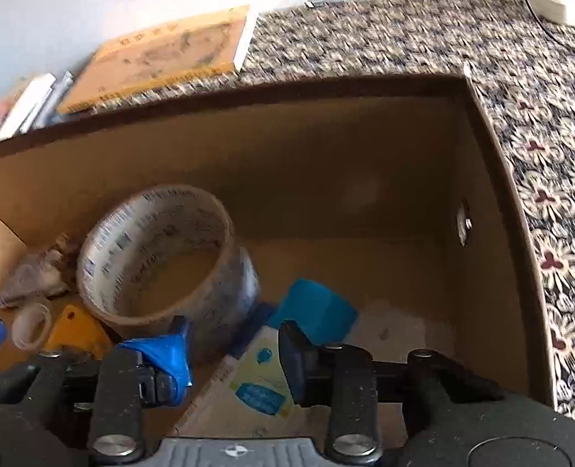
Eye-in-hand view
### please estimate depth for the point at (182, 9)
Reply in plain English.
The depth of the point at (182, 9) is 0.513 metres.

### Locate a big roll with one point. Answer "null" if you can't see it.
(166, 254)

